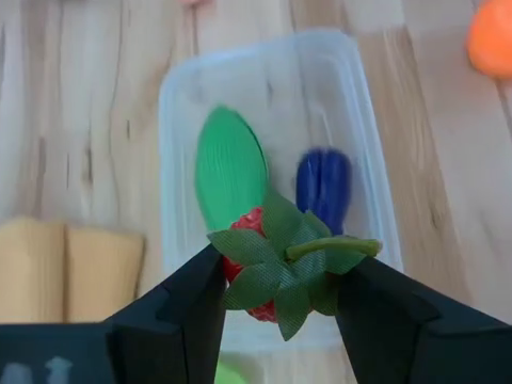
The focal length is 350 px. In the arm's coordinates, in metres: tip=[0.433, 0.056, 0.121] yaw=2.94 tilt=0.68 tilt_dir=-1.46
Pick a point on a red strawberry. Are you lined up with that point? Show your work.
Red strawberry: at (260, 268)
Going straight down, the gripper lands at: (275, 256)
Gap right in the picture: about -0.001 m
Gap up in the picture: about -0.005 m
Picture right, in the arm's axes = (cos(yaw), sin(yaw)) = (cos(2.94), sin(2.94)) = (-0.980, 0.200)
Picture up, in the arm's axes = (-sin(yaw), cos(yaw)) = (-0.200, -0.980)
Move = gap right * picture right + gap up * picture up = -0.001 * (-0.980, 0.200) + (-0.005) * (-0.200, -0.980) = (0.002, 0.005) m
Target = tip + move = (0.433, 0.056) + (0.002, 0.005) = (0.435, 0.061) m
Length of the move = sqrt(0.002^2 + 0.005^2) = 0.005 m
Lined up (within 0.02 m)? 0.005 < 0.02, so yes
